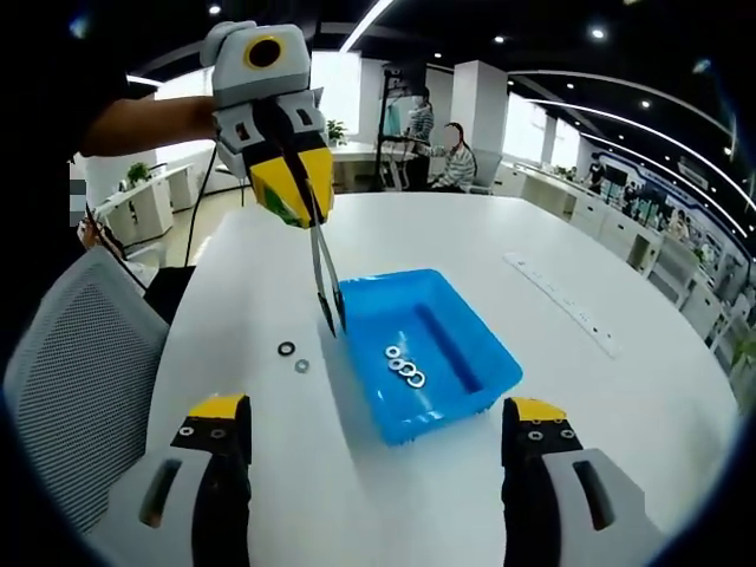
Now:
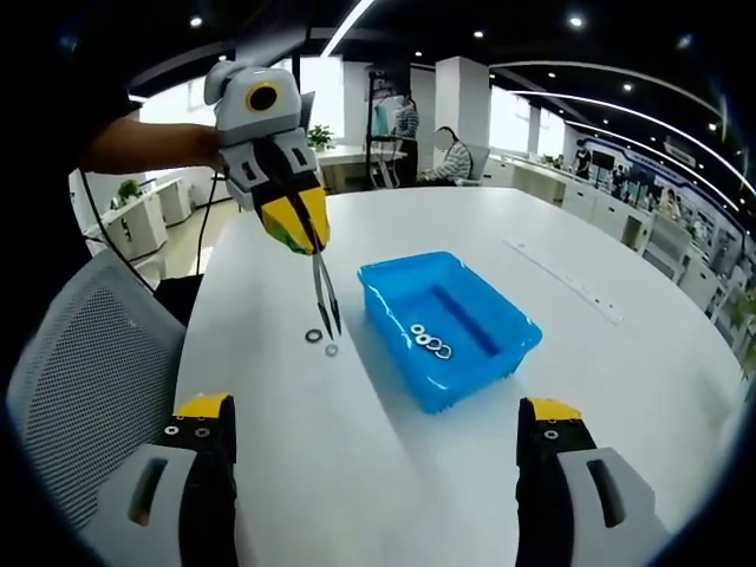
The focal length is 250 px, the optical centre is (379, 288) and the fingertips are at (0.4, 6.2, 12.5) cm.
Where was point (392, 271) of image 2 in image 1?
[376, 287]
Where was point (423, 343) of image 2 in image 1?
[396, 368]
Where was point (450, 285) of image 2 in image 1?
[436, 306]
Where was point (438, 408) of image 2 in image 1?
[401, 442]
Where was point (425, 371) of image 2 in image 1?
[391, 401]
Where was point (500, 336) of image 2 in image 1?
[480, 368]
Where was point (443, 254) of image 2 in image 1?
[431, 272]
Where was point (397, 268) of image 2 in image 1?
[382, 285]
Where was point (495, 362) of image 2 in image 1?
[470, 399]
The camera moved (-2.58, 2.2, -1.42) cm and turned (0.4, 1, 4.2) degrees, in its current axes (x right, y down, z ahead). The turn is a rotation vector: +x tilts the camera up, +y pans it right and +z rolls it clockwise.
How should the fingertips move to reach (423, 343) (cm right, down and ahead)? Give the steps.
Match in image 1: (396, 368)
Lens distortion: too large to triangulate
Depth by eye: about 24.4 cm
Right of the camera: about 4.4 cm
Down from the camera: about 5.5 cm
From the fingertips = (right, down, depth) - fingertips = (4.4, 5.5, 24.4) - (0.4, 6.2, 12.5) = (4.0, -0.7, 11.9) cm
Would closing now pinch that exact spot? no
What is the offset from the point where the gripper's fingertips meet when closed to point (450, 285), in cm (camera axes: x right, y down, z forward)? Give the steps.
Match in image 1: (436, 306)
Lens distortion: small
Without the rotation = (436, 306) rotated by (-0.4, -1, -4.2) degrees = (433, 304)
Disparity in y = 304 - 285 = 19 px
Pixels from centre = 304 - 288 = 16 px
Depth = (focal length * move down - pixels from centre * move ahead) / disparity = (250 * 2.2 - 16 * (-1.42)) / 19 = (550 - (-22.72)) / 19 = 572.72 / 19 = 30.1 cm
Right of the camera: about 8.8 cm
Down from the camera: about -0.4 cm
From the fingertips = (right, down, depth) - fingertips = (8.8, -0.4, 30.1) - (0.4, 6.2, 12.5) = (8.4, -6.6, 17.6) cm
Would closing now pinch that exact spot? no
